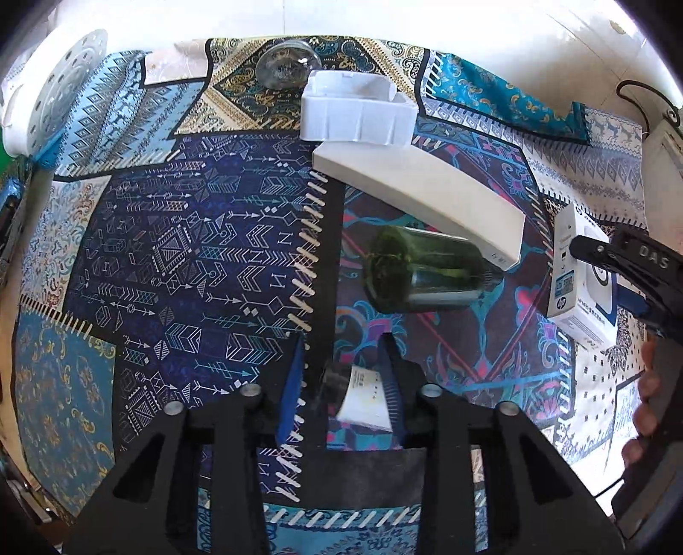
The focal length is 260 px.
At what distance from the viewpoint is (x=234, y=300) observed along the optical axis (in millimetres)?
136

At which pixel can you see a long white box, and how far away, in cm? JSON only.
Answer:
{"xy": [423, 201], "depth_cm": 15.1}

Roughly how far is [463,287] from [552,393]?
0.130m

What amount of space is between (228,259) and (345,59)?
232 mm

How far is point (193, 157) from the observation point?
0.555 feet

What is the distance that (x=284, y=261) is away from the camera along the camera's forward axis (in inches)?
5.78

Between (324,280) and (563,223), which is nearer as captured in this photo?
(324,280)

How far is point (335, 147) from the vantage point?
0.158 meters

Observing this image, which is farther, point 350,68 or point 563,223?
point 350,68

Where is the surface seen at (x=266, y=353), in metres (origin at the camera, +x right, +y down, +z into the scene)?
(-0.039, 0.040, 0.128)

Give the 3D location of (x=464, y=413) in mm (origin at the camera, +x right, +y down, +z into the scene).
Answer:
(37, 42, 65)

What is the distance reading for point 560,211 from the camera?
0.184 metres

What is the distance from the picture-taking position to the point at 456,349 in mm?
138

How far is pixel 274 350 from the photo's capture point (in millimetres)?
129

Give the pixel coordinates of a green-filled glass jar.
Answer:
(418, 273)

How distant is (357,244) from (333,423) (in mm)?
102

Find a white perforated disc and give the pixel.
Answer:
[64,90]

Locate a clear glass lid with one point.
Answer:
(286, 64)

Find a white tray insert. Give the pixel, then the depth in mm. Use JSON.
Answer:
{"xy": [359, 109], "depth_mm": 131}

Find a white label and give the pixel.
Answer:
[363,397]

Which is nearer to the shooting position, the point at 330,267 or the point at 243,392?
the point at 243,392

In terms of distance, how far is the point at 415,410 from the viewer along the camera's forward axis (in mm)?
72

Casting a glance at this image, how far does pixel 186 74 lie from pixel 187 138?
12.1 cm
